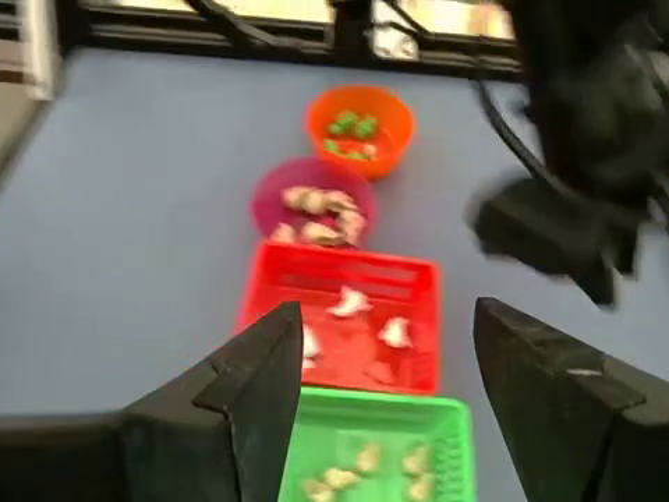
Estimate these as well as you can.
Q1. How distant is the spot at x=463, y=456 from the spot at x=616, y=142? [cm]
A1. 21.5

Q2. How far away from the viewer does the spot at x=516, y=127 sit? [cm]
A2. 55.2

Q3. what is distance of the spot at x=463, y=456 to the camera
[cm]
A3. 29.9

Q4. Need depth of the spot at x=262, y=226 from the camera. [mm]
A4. 424

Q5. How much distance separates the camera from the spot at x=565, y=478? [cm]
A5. 6.9

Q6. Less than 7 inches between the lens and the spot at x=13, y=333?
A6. no

